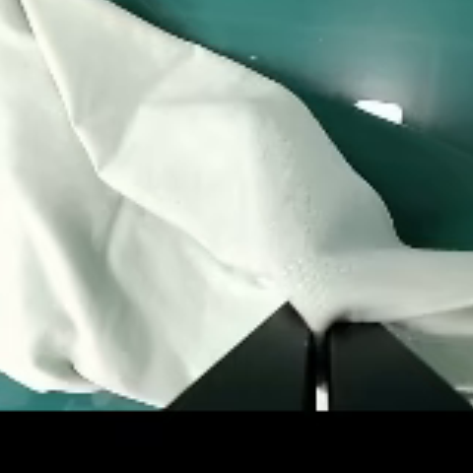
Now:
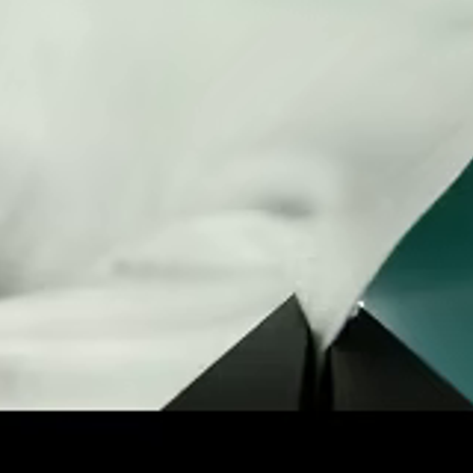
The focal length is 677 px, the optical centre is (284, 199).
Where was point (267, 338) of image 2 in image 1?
on the gripper
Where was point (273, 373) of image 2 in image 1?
on the gripper
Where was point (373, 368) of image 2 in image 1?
on the gripper
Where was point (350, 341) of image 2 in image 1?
on the gripper
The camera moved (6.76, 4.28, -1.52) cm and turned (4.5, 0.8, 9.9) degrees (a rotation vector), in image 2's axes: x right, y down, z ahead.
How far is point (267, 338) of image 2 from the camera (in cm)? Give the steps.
Same point in image 1: it moves with the camera, so can't triangulate
Depth by eye ~ 13.3 cm
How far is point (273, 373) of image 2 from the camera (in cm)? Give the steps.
Same point in image 1: it moves with the camera, so can't triangulate
Depth by eye ~ 11.7 cm
